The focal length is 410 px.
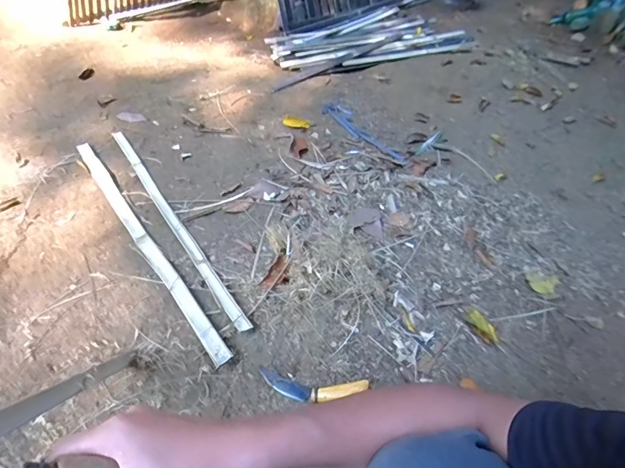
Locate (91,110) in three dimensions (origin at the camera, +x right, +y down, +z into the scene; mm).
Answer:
(-816, -458, 1506)

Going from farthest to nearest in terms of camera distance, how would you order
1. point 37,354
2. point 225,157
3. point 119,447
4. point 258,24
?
1. point 258,24
2. point 225,157
3. point 37,354
4. point 119,447

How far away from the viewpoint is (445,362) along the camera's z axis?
0.868 m

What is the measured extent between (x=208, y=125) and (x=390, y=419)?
1.323 metres

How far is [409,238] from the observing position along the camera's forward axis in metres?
1.144

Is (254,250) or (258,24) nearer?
(254,250)

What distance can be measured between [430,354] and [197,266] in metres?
0.563

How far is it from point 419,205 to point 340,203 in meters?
0.247

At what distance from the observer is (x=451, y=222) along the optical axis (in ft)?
3.965

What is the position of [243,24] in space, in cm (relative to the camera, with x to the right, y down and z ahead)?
(-43.1, -131.0, 254.5)

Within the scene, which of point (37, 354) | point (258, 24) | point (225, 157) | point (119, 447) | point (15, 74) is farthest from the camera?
point (258, 24)

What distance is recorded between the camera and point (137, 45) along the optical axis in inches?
81.18

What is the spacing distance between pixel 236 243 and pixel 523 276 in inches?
29.96

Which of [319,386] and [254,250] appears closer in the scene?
[319,386]

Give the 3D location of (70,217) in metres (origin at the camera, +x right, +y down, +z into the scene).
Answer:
(-0.638, -0.043, 1.077)

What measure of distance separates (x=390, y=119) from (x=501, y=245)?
76.0 cm

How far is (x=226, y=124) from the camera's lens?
148.6 centimetres

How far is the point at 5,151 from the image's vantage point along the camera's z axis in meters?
1.262

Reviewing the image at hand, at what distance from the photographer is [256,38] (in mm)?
2341

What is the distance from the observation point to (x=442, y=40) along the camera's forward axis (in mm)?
2464

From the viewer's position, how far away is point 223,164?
1.295 meters

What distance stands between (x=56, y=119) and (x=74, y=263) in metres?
0.741

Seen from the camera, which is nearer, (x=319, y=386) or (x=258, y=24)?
(x=319, y=386)
